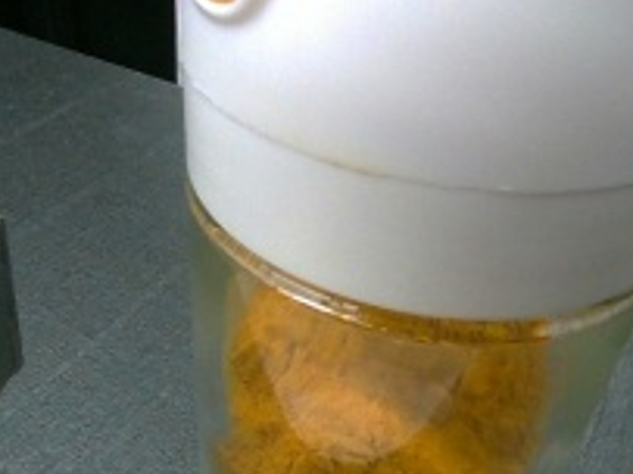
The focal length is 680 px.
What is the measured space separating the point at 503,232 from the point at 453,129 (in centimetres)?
1.3

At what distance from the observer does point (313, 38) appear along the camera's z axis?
61 millimetres

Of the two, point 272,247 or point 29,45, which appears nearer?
point 272,247

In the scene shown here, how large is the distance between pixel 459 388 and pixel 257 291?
0.030m

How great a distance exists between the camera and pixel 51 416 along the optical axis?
16.3 cm

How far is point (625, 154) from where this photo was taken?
65 millimetres

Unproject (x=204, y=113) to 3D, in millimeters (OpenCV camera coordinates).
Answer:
(-13, -14, 77)

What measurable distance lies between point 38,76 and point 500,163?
0.956 feet

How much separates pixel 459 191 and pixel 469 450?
0.041 m

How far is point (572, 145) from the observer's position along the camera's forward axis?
0.205 feet

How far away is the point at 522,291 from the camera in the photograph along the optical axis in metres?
0.074

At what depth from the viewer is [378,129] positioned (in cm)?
6.3

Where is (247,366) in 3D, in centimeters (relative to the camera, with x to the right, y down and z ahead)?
(-0.8, 1.4, 7.7)

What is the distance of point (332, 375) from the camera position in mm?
70

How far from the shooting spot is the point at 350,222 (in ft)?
0.199

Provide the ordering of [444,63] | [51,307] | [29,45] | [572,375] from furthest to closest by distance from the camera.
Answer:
[29,45], [51,307], [572,375], [444,63]

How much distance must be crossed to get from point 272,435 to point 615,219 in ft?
0.145

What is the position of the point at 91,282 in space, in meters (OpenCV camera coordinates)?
(-0.067, 0.013, 0.201)

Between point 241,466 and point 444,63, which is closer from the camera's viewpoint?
point 444,63

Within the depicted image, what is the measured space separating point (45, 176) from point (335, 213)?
20.8 centimetres

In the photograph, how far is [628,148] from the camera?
0.065 metres

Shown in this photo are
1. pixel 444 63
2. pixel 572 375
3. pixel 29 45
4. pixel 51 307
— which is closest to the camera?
pixel 444 63
